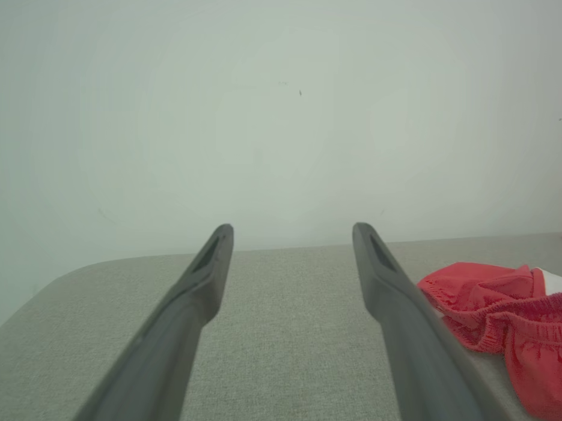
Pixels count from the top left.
- Is a gathered elastic waistband visible?
- Yes
- From where the camera sits, does the shorts lie nearer than the spot at pixel (493, 176)?
- Yes
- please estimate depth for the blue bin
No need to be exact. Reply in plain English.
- I can't spot any blue bin.
